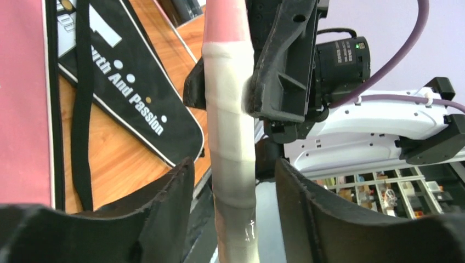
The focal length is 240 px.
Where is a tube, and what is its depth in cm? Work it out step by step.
Pixel: (226, 47)
Endpoints: (208, 132), (254, 130)
Span in pixels = √((254 − 208)² + (132 − 130)²) = 46 px
Actual span ≈ 2.2 cm
Distance from the camera = focal length × actual span ÷ span in pixels = 240 × 2.2 ÷ 46 = 11.5 cm
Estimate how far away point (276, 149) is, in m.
0.486
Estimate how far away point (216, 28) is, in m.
0.108
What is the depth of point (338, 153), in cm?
44.2
